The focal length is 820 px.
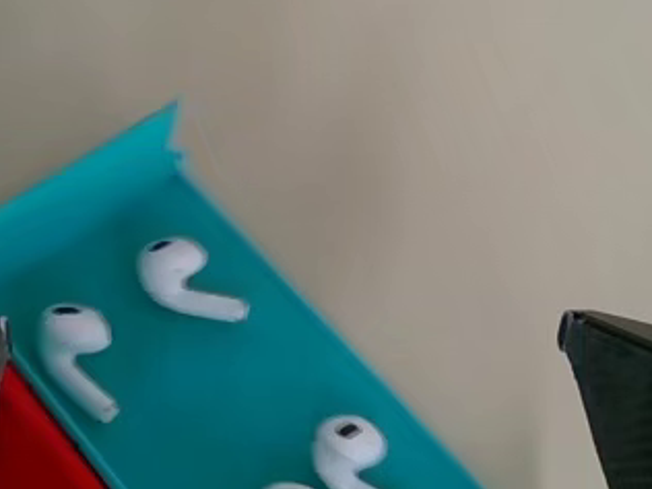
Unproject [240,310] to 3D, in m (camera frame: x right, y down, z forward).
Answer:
(-0.025, 0.019, 0.234)

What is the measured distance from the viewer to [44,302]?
0.224 meters

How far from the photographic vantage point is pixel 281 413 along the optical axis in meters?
0.225

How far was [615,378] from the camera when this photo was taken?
3.64 inches

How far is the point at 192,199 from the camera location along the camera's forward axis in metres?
0.249

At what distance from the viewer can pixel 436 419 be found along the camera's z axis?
236 mm

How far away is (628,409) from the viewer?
90 millimetres

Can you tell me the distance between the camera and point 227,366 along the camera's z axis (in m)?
0.229

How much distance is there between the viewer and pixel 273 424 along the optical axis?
22.3 cm

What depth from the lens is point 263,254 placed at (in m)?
0.246

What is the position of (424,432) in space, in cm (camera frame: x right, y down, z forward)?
(2.7, 5.2, 22.8)
